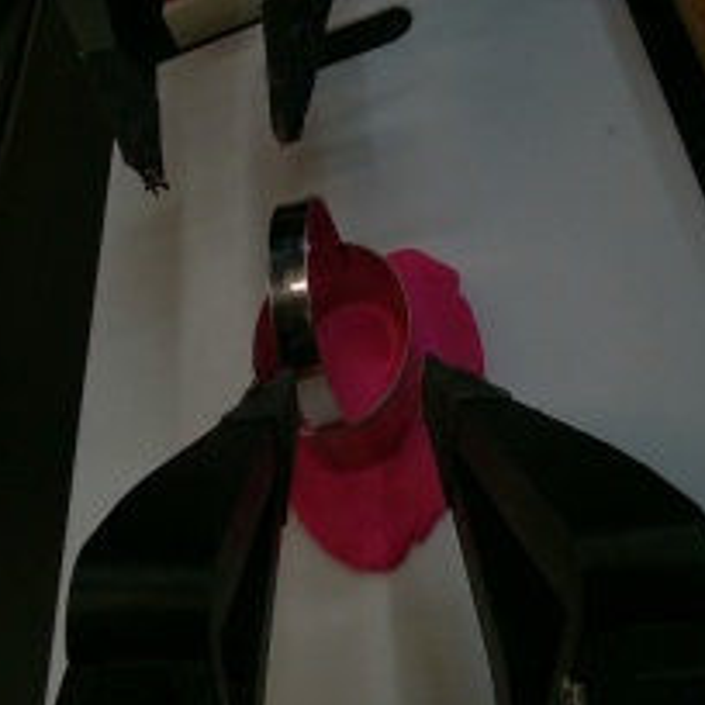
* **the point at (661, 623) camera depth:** 7 centimetres
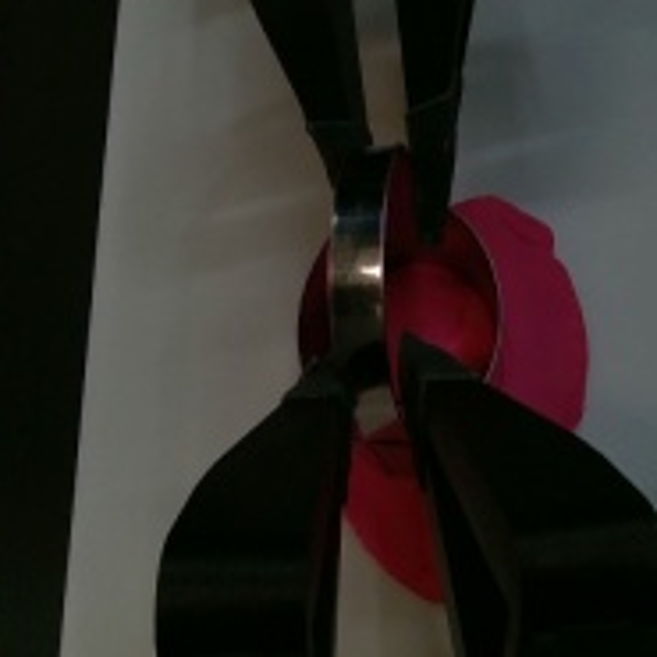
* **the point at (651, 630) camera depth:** 7 centimetres
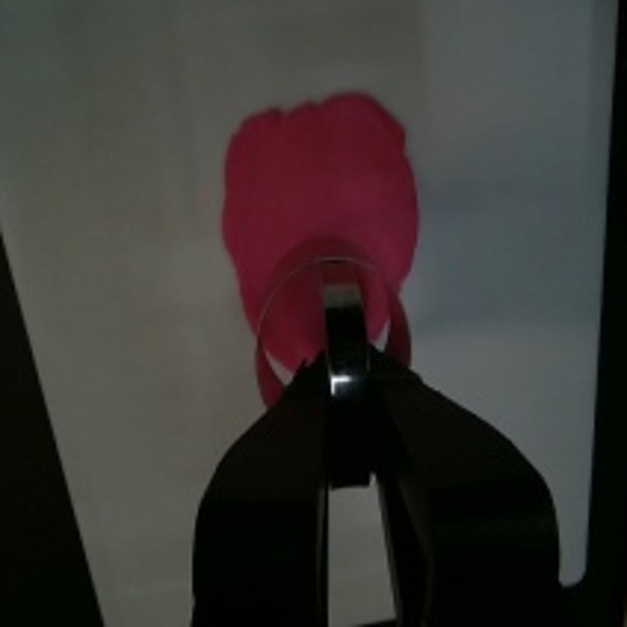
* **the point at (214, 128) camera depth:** 20 centimetres
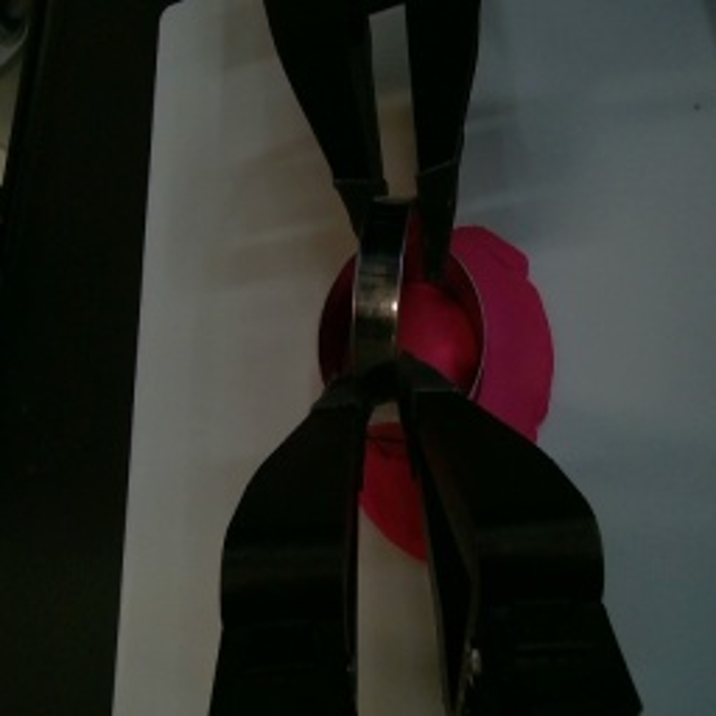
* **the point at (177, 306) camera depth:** 20 centimetres
